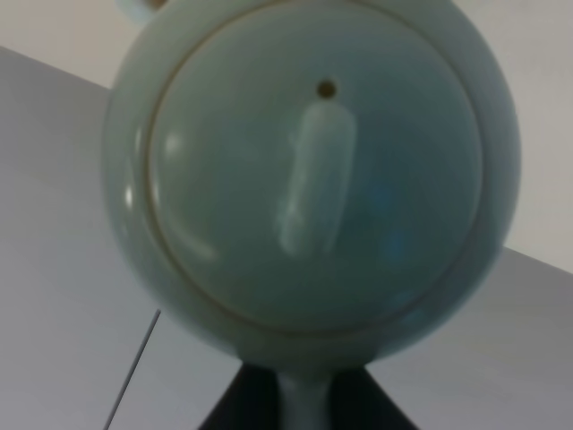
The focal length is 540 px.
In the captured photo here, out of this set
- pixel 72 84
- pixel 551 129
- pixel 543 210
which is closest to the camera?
pixel 551 129

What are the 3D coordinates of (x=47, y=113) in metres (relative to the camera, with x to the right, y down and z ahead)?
(-0.218, -0.095, 0.490)

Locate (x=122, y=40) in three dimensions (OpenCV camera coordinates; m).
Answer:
(-0.104, -0.110, 0.337)

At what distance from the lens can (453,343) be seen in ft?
1.395

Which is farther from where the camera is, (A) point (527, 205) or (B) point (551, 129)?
(A) point (527, 205)

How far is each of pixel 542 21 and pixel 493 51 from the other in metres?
0.027

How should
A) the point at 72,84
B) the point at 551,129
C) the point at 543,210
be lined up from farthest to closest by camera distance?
the point at 72,84 → the point at 543,210 → the point at 551,129

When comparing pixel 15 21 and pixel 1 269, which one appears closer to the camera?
pixel 15 21

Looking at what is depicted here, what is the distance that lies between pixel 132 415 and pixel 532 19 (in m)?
0.424

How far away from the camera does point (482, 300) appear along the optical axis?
16.72 inches

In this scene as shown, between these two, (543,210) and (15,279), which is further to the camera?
(15,279)

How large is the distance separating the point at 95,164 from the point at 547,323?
0.398 meters

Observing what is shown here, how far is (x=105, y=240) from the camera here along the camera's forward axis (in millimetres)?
483

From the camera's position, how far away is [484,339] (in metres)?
0.425

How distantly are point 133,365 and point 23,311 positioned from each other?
0.364ft

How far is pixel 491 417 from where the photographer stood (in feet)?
1.372

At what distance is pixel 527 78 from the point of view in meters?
0.227

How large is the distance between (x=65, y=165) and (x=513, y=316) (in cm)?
39.8

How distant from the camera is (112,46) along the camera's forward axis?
35.1 centimetres

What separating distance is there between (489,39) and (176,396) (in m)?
0.377

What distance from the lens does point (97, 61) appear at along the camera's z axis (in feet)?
1.257

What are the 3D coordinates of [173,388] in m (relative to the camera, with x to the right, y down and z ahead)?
(-0.100, 0.144, 0.466)

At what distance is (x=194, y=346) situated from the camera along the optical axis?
467 mm
